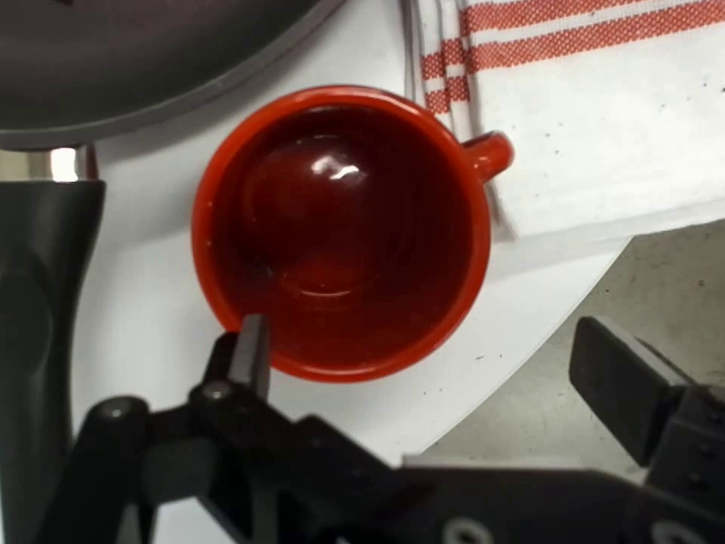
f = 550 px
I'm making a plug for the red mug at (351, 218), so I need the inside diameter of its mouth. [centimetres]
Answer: 8.3 centimetres
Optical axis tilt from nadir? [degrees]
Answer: 12°
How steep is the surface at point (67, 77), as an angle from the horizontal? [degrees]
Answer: 42°
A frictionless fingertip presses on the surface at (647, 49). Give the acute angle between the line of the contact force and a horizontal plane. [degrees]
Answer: 86°
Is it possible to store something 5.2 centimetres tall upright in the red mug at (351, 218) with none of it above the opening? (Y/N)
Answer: Y
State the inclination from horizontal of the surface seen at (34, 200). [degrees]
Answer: 15°
